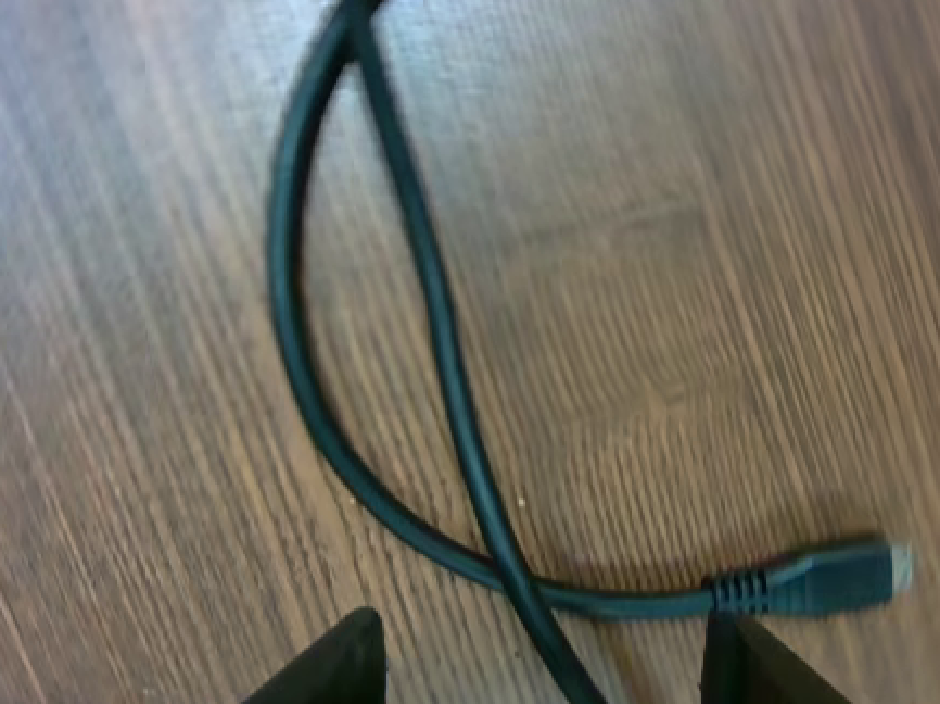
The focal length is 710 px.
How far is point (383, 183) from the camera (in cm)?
13.4
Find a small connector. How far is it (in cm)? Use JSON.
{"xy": [839, 576], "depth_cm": 15.1}
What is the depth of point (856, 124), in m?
0.150
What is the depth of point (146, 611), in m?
0.131
